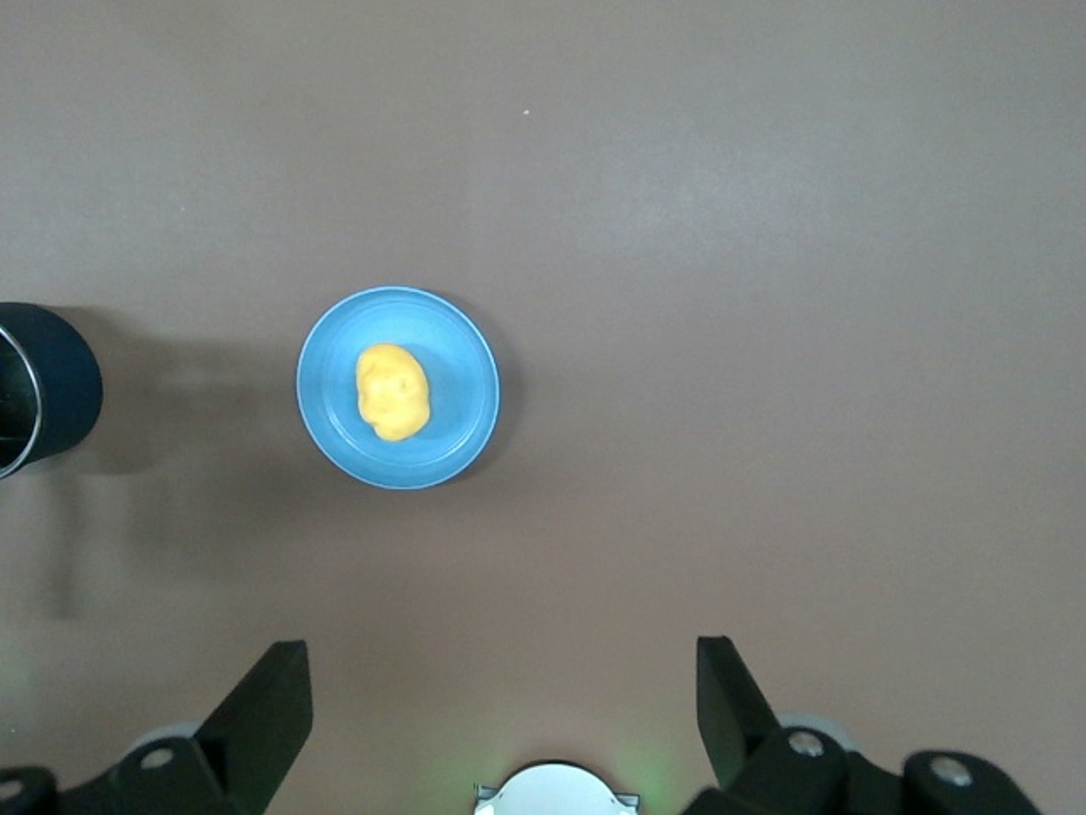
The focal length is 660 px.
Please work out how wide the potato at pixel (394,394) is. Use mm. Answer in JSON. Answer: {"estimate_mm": 65}
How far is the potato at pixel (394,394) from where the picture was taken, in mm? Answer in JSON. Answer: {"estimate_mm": 596}
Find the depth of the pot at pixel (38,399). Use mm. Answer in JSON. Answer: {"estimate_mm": 580}
